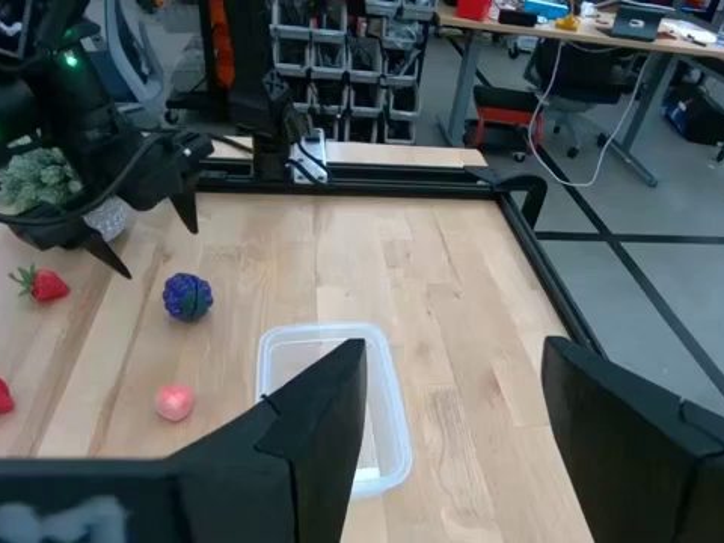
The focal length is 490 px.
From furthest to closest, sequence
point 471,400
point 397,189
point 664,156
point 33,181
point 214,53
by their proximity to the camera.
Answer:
point 664,156 > point 214,53 > point 397,189 > point 33,181 > point 471,400

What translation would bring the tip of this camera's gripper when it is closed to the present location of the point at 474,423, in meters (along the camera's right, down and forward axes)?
(0.091, 0.131, 0.367)

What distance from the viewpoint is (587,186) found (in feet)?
8.827

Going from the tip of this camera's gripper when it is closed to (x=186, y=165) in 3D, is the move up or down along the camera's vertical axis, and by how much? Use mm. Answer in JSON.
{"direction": "up", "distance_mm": 112}

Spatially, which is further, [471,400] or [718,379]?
[718,379]

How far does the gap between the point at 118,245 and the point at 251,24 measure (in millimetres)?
315

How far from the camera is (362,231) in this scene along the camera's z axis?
70.7 centimetres

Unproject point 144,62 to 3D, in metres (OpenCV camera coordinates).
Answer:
(-0.936, -0.903, 2.206)

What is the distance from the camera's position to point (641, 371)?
1.641 m

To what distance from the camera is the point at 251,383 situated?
1.617ft

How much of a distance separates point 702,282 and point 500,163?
1209mm

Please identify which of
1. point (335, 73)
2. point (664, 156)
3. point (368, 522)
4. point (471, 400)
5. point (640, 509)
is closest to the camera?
point (640, 509)

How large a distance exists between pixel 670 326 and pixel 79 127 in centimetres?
206.3

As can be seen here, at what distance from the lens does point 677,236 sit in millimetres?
2359

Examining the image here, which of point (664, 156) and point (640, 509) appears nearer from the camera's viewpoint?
point (640, 509)

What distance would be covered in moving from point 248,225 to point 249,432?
64.9cm

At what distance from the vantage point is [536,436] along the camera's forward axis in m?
0.465

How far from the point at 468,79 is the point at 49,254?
259.8 centimetres

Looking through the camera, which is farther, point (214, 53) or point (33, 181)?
point (214, 53)

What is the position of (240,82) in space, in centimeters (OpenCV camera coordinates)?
(-15.3, -24.2, 64.2)

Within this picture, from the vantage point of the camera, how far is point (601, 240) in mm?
2269

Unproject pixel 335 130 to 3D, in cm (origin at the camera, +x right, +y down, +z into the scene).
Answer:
(-12.5, -70.5, 247.6)

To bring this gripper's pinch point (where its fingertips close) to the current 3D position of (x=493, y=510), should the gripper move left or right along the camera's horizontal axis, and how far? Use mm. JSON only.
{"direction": "right", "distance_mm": 93}

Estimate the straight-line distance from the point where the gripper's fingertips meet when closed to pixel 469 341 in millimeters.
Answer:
466

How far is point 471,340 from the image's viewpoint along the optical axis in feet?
1.837

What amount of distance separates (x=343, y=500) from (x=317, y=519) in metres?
0.016

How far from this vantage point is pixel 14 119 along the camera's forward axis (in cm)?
36.8
